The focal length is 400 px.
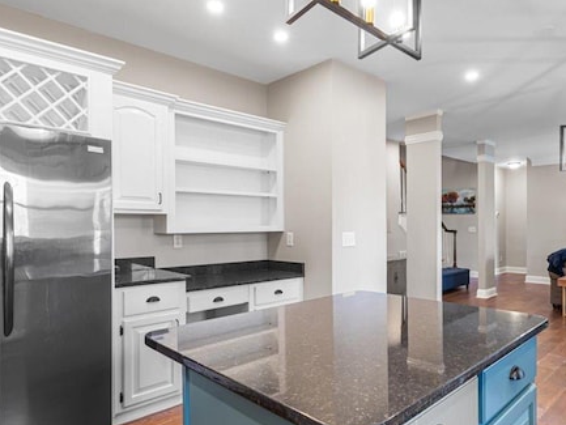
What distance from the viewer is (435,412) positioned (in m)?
0.95

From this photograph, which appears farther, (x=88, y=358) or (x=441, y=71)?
(x=441, y=71)

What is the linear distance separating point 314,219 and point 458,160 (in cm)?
678

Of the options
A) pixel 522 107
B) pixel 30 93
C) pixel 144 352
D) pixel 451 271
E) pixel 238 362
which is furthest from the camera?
pixel 451 271

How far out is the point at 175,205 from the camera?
3347 millimetres

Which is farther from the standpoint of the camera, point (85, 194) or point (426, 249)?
point (426, 249)

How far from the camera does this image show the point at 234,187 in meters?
3.83

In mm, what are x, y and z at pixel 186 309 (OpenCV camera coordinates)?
(-696, 703, 2903)

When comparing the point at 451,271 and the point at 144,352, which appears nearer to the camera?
the point at 144,352

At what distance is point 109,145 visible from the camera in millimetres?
2396

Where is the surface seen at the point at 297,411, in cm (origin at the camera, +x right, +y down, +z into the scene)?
(3, 41, 82)

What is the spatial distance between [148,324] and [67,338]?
58 centimetres

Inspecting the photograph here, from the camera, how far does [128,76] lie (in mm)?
3206

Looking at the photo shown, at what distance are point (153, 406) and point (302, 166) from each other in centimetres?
227

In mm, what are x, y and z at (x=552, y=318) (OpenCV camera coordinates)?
(3802, 1496, 5414)

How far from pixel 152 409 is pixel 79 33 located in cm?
276

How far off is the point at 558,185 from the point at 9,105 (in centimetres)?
948

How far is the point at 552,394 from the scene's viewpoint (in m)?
2.99

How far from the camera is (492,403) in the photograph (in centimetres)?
118

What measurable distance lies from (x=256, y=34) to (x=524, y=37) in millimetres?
2079

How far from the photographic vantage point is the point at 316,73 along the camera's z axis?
3.59 metres

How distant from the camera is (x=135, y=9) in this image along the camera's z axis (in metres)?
2.71

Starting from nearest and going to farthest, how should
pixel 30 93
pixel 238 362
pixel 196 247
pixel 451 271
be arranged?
pixel 238 362 → pixel 30 93 → pixel 196 247 → pixel 451 271
